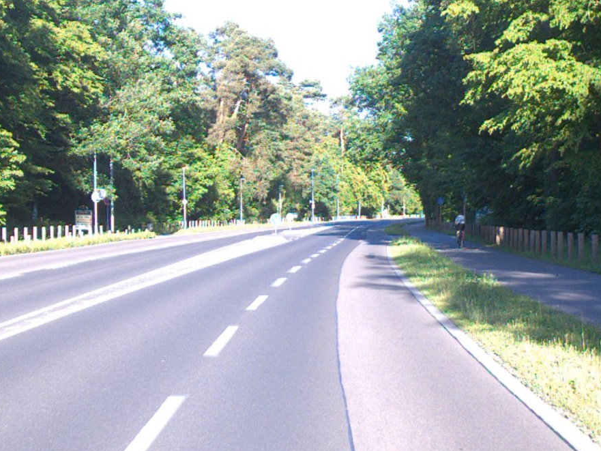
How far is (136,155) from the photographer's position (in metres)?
73.3

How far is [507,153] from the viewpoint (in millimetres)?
45632

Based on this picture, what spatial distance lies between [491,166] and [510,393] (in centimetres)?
4552

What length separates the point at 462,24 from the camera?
43907 millimetres

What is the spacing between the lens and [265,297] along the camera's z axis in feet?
64.7

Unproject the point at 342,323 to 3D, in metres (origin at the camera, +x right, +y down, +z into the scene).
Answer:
(0.58, 1.29, 15.32)

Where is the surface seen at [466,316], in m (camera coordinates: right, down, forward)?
(2.48, 1.30, 16.46)

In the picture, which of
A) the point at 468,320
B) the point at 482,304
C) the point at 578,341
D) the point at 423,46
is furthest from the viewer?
the point at 423,46

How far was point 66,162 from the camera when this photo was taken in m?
70.6

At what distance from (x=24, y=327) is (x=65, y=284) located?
8.54m

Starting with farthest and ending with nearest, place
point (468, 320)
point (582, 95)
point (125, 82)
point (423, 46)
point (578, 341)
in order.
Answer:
point (125, 82), point (423, 46), point (582, 95), point (468, 320), point (578, 341)

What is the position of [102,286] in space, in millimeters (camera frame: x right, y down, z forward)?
(-3945, 1170, 22111)

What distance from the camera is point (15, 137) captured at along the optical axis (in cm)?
6305

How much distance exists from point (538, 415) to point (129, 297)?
1188cm

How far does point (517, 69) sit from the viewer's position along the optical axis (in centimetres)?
3593

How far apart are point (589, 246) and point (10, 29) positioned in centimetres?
3301

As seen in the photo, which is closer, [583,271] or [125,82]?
[583,271]

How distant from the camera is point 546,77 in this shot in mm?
35999

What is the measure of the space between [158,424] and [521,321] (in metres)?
8.43

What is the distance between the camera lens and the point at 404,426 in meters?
8.00

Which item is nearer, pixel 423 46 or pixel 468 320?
pixel 468 320

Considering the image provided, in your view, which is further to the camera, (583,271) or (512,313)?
(583,271)

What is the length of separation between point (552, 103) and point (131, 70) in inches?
1664
